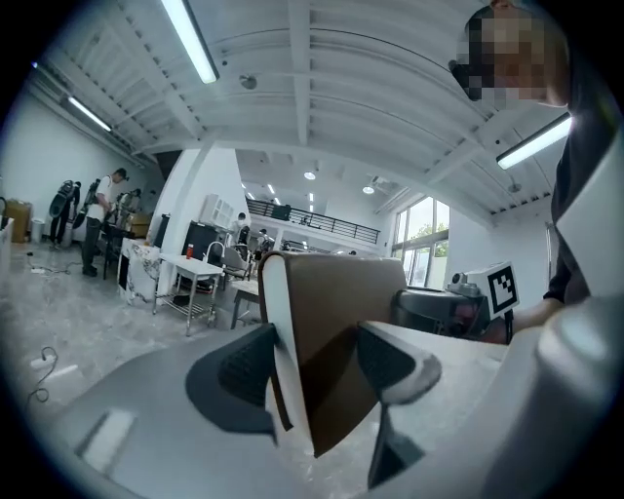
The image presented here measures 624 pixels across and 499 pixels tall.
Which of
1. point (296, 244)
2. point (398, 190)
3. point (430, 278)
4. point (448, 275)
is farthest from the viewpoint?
point (296, 244)

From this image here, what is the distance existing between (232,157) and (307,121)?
3.08 meters

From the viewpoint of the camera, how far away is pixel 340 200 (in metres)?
7.46

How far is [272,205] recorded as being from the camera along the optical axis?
7.60 m

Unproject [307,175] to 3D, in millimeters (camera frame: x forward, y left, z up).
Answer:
(6378, 292, 3550)

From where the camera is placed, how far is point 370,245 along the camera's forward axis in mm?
7484

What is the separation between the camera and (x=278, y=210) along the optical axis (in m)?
7.63

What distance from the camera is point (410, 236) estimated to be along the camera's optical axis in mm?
5233

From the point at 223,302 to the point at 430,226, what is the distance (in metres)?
5.97

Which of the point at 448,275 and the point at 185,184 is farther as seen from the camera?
the point at 448,275

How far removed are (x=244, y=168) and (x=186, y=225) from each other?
255.56 inches

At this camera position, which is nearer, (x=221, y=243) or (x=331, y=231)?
(x=221, y=243)

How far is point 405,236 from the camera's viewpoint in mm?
5635

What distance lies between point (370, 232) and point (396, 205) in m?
1.97

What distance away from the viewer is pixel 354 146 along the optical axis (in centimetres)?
174.4

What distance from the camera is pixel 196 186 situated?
5.593ft

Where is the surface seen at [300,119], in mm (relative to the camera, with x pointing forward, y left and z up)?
(1306, 146, 1486)

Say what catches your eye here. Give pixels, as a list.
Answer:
- book (327,341)
